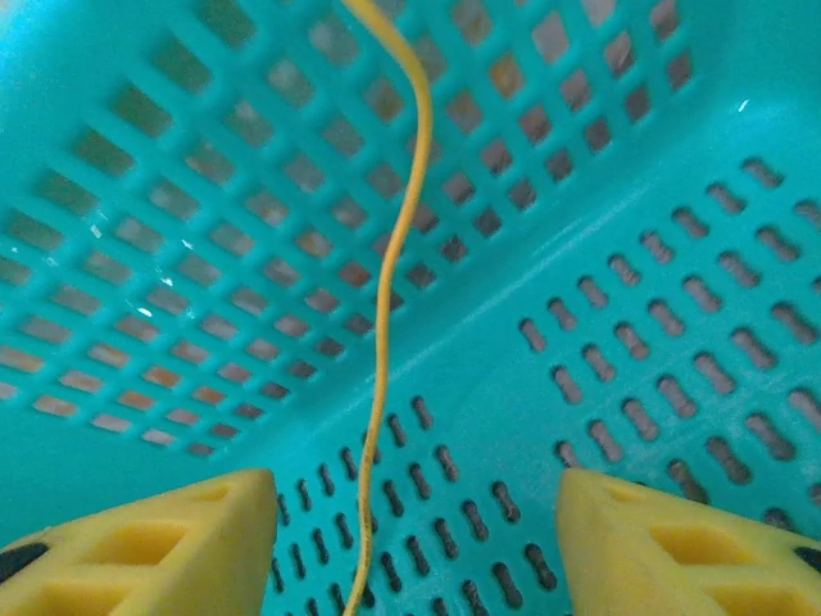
Distance from the fingertips to the teal basket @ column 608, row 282: 6.6 cm.
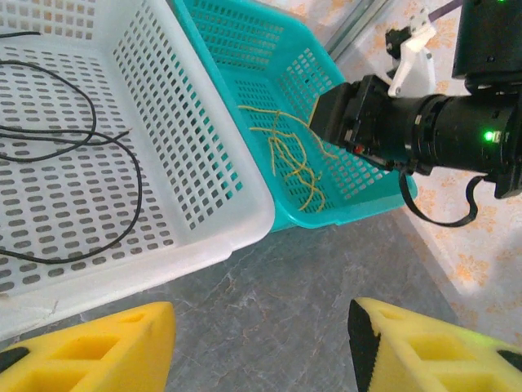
Distance from the fingertips to the white basket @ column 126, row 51: 37.3 cm.
